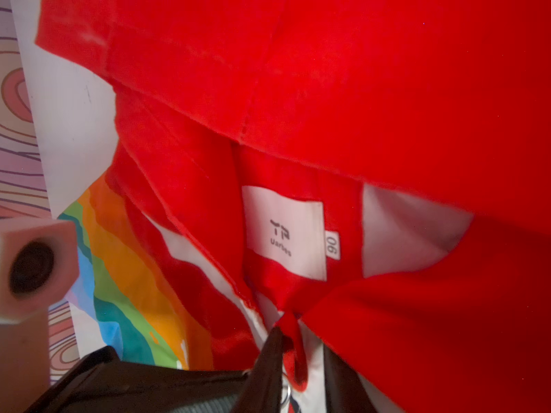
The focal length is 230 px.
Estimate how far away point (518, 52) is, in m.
0.04
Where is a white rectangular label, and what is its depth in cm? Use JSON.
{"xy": [285, 233], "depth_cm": 10.2}
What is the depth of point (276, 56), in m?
0.06
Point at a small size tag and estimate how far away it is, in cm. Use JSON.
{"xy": [333, 253], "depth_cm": 9.1}
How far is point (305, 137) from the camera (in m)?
0.06
